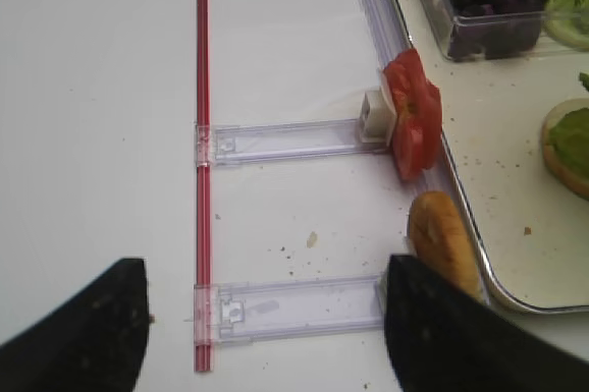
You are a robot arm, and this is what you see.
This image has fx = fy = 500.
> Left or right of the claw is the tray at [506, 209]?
Right
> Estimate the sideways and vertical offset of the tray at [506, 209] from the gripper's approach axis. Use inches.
6.5 inches right, 3.0 inches down
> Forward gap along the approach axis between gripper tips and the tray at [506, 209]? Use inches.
8.1 inches
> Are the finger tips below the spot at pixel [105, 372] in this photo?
No
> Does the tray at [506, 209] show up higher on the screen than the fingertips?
Yes
